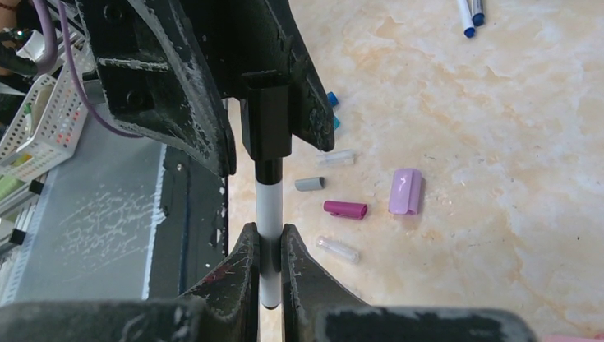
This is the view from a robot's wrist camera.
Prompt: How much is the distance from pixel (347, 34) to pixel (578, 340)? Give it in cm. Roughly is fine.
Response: 39 cm.

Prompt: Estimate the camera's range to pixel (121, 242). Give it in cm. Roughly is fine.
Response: 49 cm.

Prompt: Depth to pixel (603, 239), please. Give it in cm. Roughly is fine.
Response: 23 cm.

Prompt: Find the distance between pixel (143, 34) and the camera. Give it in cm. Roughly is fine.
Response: 12 cm.

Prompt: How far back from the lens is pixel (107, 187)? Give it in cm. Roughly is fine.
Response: 59 cm.

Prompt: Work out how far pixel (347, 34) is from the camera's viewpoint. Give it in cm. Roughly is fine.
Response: 46 cm.

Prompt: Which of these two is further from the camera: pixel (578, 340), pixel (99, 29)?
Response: Pixel (578, 340).

